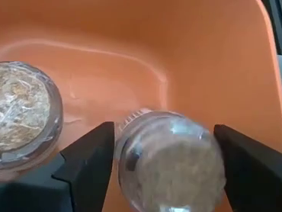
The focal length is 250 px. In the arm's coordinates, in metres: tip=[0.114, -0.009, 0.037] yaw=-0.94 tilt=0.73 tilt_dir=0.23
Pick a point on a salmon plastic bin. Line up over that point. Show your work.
Salmon plastic bin: pixel (218, 35)
Going straight down, the gripper lands at: (167, 130)
Offset right in the picture ≈ 0.029 m
Offset up in the picture ≈ 0.051 m
Picture right, in the arm's axes = (cos(yaw), sin(yaw)) = (cos(-0.94), sin(-0.94)) = (0.590, -0.808)
Picture up, in the arm's axes = (-sin(yaw), cos(yaw)) = (0.808, 0.590)
Move = offset right × picture right + offset up × picture up = 0.029 × (0.590, -0.808) + 0.051 × (0.808, 0.590) = (0.058, 0.007) m
Goal = tip + move = (0.114, -0.009) + (0.058, 0.007) = (0.172, -0.002) m
Length of the move = √(0.058² + 0.007²) = 0.058 m
Already lined up (within 0.02 m)? 0.058 ≥ 0.02, so no
